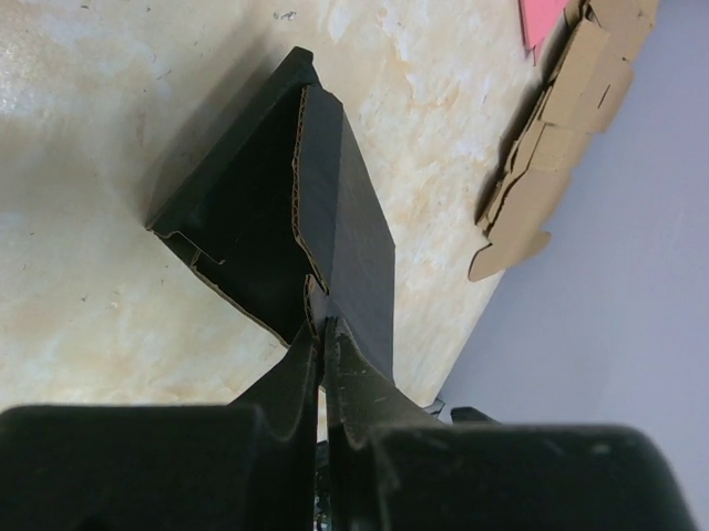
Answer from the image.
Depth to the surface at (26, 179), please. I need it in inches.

4.9 in

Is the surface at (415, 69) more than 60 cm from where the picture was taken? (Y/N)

N

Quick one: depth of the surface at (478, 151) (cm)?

39.7 cm

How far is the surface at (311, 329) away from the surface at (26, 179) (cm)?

8.9 cm

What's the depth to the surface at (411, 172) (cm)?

31.6 cm

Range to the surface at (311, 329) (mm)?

132 mm

